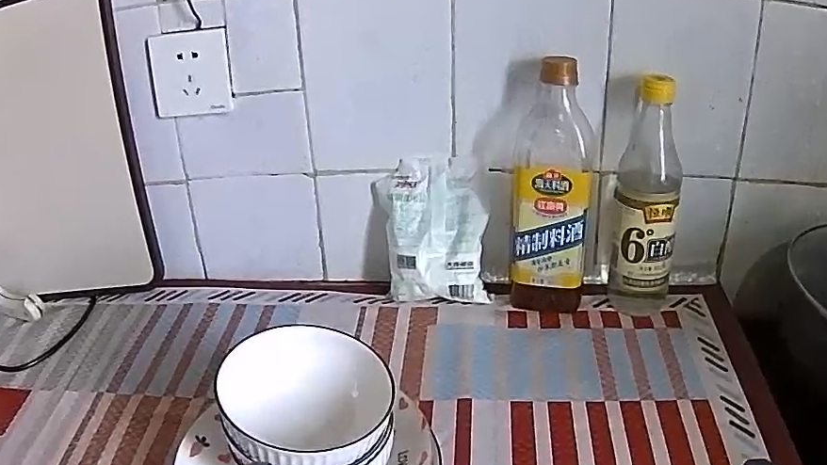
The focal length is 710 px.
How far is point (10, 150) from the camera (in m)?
0.641
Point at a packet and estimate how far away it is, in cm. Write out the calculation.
Location: (435, 212)
Opposite edges: (429, 159), (432, 297)
Apparent size = sqrt((432 - 429)**2 + (297 - 159)**2) = 138 px
Real size ~ 14.4 cm
Distance from the camera = focal length * real size / apparent size = 710 * 14.4 / 138 = 74.1 cm
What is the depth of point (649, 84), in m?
0.624
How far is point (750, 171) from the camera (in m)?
0.719
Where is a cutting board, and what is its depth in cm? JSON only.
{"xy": [27, 88], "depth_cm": 60.9}
